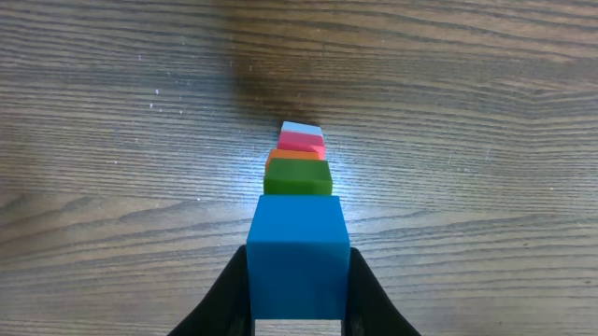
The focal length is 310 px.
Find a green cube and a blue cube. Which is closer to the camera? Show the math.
Green cube: pixel (295, 176), depth ≈ 12.0 cm
Blue cube: pixel (297, 239), depth ≈ 7.7 cm
Comparison: 7.7 < 12.0
Closer: blue cube
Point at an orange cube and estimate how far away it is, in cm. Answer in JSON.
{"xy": [304, 154], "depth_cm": 14.7}
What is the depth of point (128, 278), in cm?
25.4
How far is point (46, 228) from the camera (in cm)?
24.0
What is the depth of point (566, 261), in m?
0.24
